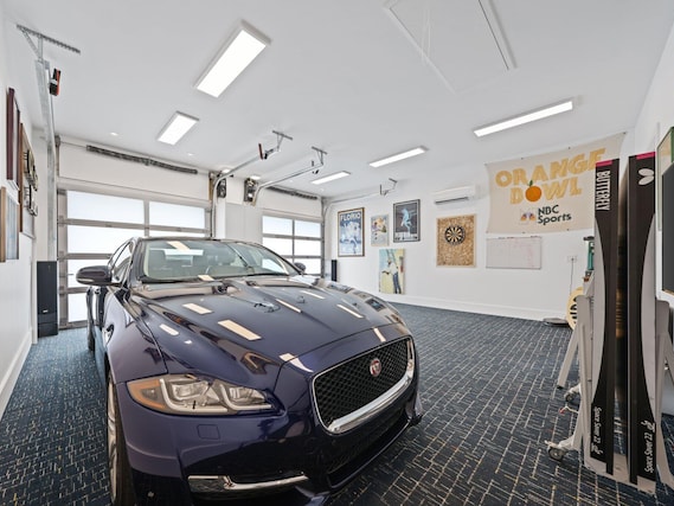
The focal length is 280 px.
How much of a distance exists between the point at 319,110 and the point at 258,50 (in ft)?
3.88

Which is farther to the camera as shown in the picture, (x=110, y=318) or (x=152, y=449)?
(x=110, y=318)

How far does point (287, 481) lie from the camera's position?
87 centimetres

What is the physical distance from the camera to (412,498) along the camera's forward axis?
1.23 metres

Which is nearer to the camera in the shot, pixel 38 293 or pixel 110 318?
pixel 110 318

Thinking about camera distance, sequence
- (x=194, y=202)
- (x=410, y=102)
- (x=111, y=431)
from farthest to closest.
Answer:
1. (x=194, y=202)
2. (x=410, y=102)
3. (x=111, y=431)

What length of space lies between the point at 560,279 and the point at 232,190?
6.66 meters

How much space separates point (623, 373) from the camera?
57.4 inches

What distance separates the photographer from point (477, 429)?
69.7 inches

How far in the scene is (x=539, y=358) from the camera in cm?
311

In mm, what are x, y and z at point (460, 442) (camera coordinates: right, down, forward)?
(701, 1082, 1634)

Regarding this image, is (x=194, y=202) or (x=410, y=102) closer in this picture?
(x=410, y=102)

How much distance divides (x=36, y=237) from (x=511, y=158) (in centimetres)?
777

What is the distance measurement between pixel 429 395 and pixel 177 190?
222 inches

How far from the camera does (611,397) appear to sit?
135 cm

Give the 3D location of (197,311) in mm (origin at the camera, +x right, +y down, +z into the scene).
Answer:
(-602, 249, 1205)

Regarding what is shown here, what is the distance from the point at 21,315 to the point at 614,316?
4850mm

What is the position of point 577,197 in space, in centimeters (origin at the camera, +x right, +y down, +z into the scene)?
(393, -91, 473)

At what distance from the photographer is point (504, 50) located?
8.24 feet

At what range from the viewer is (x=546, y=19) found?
2.22 metres

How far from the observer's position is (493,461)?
1484 mm

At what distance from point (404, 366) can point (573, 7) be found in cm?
285

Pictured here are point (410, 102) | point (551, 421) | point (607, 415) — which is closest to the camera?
point (607, 415)
